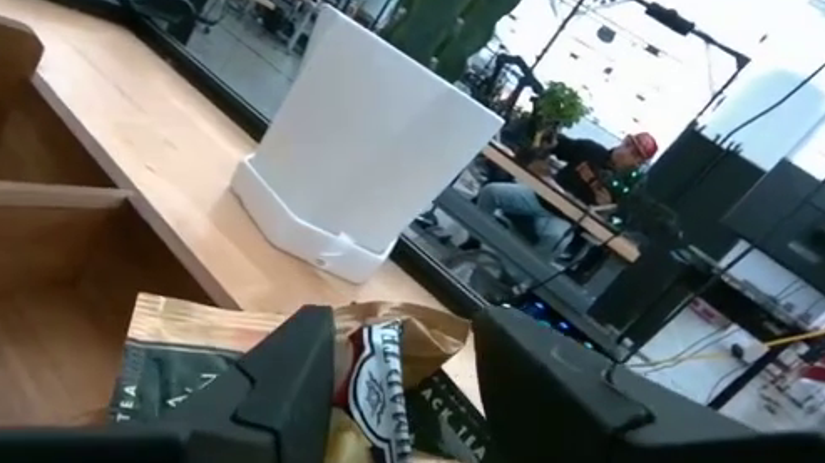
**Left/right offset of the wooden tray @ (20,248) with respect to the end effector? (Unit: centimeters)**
Best guess: 11.1 centimeters left.

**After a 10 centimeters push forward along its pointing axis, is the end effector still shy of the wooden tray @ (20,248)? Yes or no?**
no

